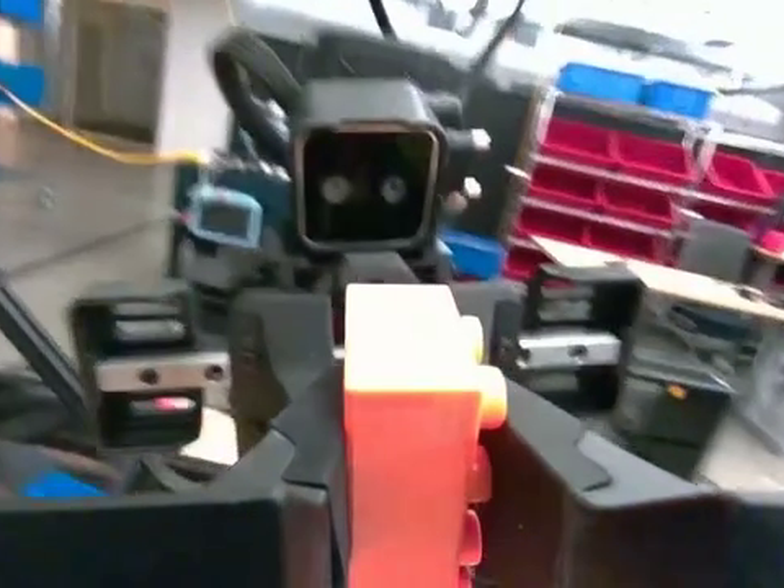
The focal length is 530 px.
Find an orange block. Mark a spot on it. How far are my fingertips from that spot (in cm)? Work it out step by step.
Where the fingertips would meet: at (410, 387), depth ≈ 10.9 cm
Orange block: at (425, 397), depth ≈ 7.5 cm
Ahead = object depth - fingertip depth = 7.5 - 10.9 = -3.4 cm
Right of the fingertips ≈ -0.1 cm
Down from the fingertips ≈ -0.4 cm
Straight-line distance = √(ahead² + right² + down²) = √((-3.4)² + (-0.1)² + (-0.4)²) = 3.4 cm
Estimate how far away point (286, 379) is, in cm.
14.9
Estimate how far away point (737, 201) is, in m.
3.57
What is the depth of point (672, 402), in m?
2.16
